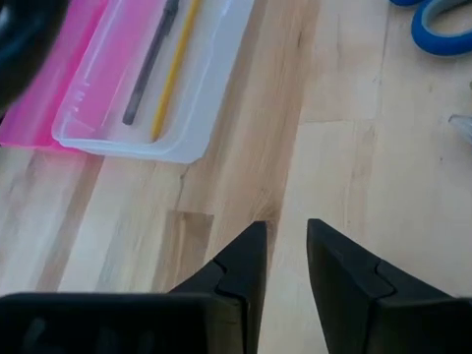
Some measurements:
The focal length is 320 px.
the yellow pencil seen at (190, 23) L-R distance from jaws ... 6.8 cm to the left
the black pen seen at (159, 38) side relative to gripper (left/right) ... left
the yellow pencil seen at (190, 23) depth (from camera) ... 26.6 cm
the black pen seen at (159, 38) camera distance ... 27.8 cm
